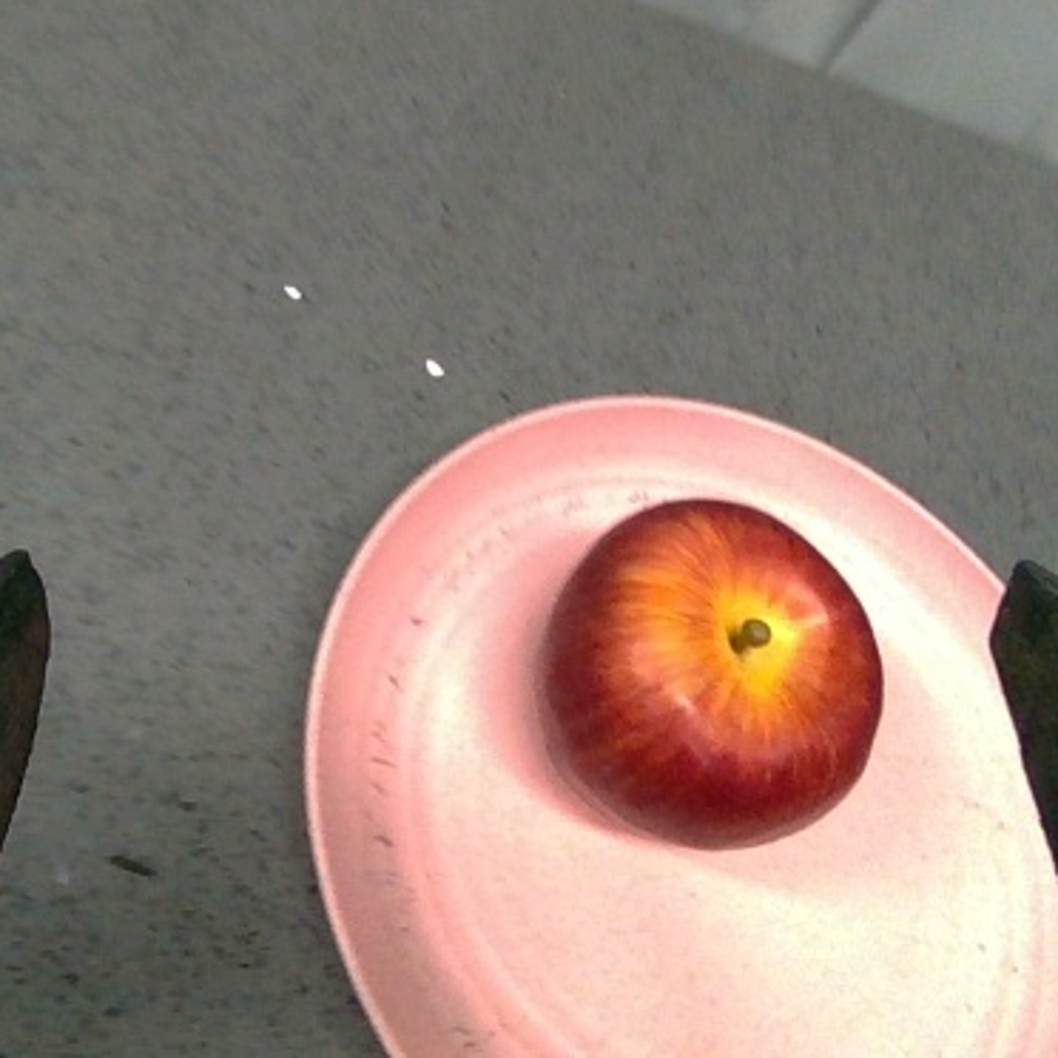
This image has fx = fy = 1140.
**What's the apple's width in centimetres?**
7.4 centimetres

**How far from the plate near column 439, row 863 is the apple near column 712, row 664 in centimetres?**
8.4 centimetres

